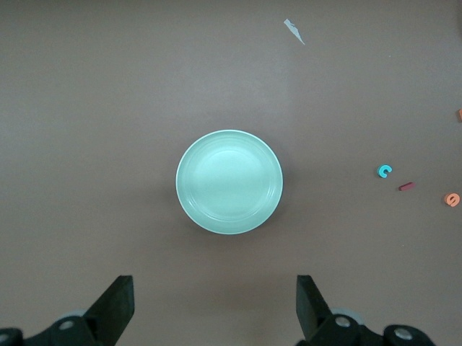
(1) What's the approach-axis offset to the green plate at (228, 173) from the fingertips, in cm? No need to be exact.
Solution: About 38cm, forward only.
